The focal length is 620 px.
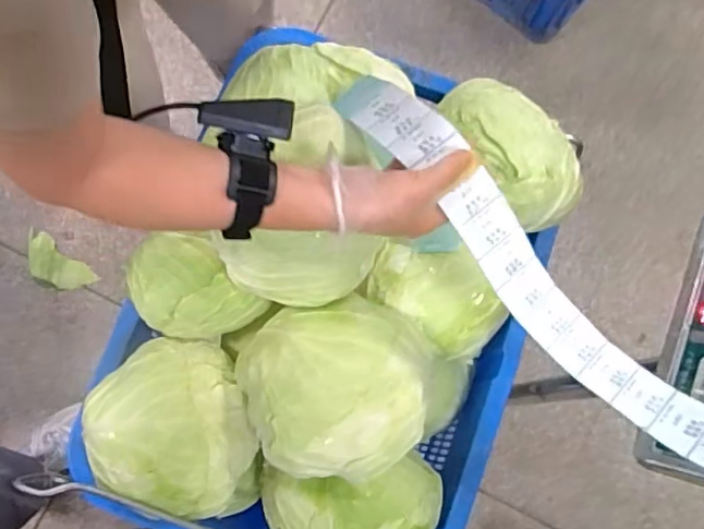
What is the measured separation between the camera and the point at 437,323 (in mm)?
720

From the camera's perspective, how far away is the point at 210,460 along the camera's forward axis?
23.69 inches

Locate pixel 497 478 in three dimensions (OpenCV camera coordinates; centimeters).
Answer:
(27.9, 41.8, 121.5)

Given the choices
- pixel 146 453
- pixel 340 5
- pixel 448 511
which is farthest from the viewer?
pixel 340 5

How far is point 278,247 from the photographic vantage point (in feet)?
1.892

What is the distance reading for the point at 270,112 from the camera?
460 mm

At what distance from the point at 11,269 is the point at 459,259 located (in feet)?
3.148

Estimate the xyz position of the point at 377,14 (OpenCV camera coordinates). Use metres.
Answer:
(0.053, -0.596, 1.560)

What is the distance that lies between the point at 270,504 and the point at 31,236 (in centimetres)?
85.5

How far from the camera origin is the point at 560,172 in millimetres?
739

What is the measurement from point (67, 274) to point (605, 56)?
4.238ft

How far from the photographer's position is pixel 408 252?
72.2 centimetres

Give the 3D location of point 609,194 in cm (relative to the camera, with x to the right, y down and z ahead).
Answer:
(54.5, -14.4, 141.9)

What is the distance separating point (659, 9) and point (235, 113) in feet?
4.479

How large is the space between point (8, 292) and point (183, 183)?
3.267 feet

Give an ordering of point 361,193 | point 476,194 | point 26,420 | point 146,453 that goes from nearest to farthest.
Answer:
point 361,193, point 476,194, point 146,453, point 26,420

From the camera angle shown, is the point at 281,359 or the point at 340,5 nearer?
the point at 281,359

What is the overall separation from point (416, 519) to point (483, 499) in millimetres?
606

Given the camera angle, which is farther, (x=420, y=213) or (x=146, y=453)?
(x=146, y=453)

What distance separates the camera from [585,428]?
1256 mm

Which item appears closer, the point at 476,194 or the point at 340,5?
the point at 476,194

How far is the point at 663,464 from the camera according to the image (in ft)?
1.737

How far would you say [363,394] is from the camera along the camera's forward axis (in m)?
0.596
